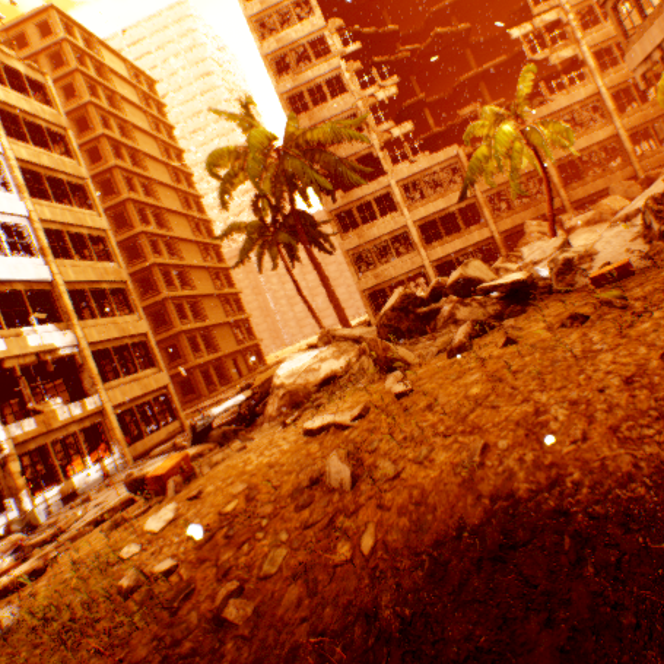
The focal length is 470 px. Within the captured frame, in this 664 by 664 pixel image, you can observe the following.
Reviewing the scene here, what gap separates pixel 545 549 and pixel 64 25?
178 ft

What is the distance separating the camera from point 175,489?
25.3ft

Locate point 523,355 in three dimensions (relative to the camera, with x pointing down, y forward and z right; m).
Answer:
(0.27, 5.55, 2.35)

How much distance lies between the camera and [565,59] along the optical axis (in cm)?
2791

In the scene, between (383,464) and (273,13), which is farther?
(273,13)

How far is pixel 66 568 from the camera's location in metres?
6.84

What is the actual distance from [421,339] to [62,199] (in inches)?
869

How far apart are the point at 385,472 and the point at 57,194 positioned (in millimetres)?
28188

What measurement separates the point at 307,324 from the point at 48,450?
61.7 meters

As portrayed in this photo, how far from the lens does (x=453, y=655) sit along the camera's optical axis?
11.5 feet

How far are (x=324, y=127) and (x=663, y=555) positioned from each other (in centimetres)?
1937

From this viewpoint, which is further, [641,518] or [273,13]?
[273,13]

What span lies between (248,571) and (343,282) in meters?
73.8

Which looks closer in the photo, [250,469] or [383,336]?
[250,469]

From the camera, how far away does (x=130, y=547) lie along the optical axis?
641 cm

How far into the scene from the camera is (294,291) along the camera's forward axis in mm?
79699

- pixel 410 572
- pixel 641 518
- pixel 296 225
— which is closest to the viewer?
pixel 641 518

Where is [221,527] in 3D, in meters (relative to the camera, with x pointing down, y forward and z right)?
(2.26, 5.95, -1.26)

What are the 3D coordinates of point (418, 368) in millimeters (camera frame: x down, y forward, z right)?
(541, 7317, 1382)

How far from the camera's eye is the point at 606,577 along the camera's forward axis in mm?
3211

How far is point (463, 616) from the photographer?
3.59m

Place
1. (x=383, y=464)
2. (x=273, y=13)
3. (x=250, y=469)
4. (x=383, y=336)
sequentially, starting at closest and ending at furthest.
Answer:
(x=383, y=464)
(x=250, y=469)
(x=383, y=336)
(x=273, y=13)

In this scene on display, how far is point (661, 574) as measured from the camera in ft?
9.98
